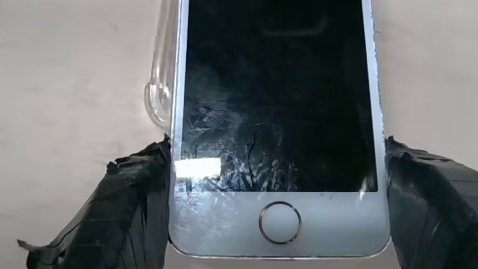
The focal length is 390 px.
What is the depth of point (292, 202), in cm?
9.3
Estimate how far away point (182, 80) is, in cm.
10.3
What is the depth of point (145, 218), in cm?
7.4
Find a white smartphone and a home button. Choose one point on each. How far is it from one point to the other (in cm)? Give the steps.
White smartphone: pixel (277, 125), depth ≈ 9.9 cm
Home button: pixel (279, 217), depth ≈ 9.2 cm
Offset across the image ≈ 2.2 cm
Depth offset = 9.9 - 9.2 = 0.7 cm
Straight-line distance = √(offset across the image² + depth offset²) = √(2.2² + 0.7²) = 2.3 cm
